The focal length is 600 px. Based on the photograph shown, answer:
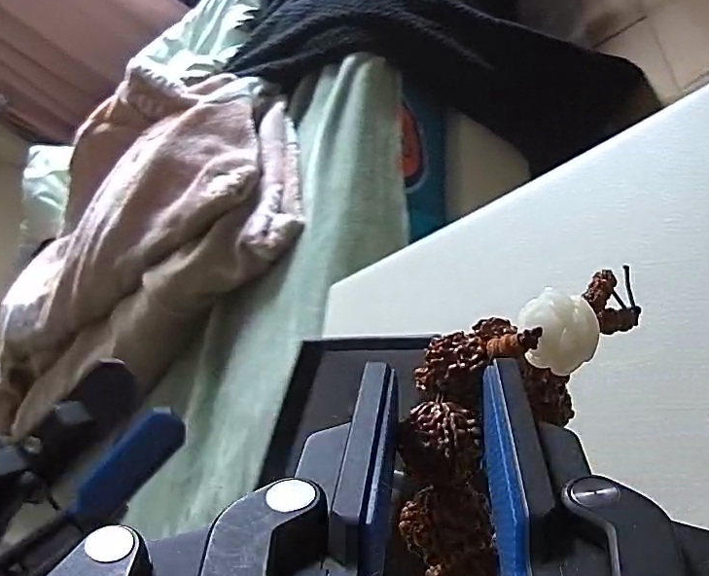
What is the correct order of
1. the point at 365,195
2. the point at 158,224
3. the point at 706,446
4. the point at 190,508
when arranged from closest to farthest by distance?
the point at 706,446 → the point at 190,508 → the point at 365,195 → the point at 158,224

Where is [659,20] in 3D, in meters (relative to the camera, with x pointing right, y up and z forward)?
(0.528, 0.464, 0.876)

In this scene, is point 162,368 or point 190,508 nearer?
point 190,508

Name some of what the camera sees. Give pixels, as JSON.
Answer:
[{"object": "seed-bead bracelet", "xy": [451, 464]}]

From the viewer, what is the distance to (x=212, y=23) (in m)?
1.134

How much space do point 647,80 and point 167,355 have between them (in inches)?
32.28

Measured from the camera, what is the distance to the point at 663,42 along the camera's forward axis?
85.4 cm

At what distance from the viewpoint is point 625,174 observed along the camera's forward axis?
27.0 cm

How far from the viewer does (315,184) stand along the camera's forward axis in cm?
55.9

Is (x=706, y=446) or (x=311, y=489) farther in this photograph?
(x=706, y=446)

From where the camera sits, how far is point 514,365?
0.109 metres

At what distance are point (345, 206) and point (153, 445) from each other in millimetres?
325

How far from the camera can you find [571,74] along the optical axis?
0.783m

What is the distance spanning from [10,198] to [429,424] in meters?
2.560

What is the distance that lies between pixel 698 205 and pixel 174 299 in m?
0.464

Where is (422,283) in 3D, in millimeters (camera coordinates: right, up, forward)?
(41, 3, 360)

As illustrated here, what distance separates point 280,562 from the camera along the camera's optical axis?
73mm

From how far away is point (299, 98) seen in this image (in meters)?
0.682
